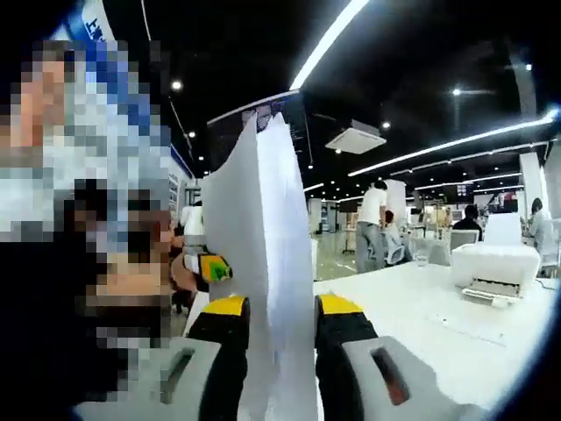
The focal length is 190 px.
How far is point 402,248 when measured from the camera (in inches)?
99.67

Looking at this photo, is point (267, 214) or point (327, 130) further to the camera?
point (327, 130)

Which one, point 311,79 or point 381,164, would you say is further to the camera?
point 381,164

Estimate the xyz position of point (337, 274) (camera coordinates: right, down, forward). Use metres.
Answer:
(1.085, 1.186, 3.289)

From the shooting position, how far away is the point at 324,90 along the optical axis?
2.238 m

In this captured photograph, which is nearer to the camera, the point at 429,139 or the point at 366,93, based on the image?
the point at 366,93

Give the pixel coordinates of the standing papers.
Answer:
(263, 254)

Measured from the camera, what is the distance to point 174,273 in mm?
280

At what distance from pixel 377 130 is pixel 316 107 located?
1206 millimetres

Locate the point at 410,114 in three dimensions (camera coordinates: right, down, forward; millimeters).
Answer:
(2250, -1720, 2274)

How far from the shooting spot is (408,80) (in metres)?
1.576

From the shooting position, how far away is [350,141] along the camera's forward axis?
3090 millimetres

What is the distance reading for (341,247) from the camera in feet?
16.410

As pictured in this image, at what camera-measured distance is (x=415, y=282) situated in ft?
1.856

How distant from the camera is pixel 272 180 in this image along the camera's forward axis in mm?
126

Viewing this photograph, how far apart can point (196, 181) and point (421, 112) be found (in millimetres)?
5427

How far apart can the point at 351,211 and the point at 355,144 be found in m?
2.292

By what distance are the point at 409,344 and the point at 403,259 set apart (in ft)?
9.962
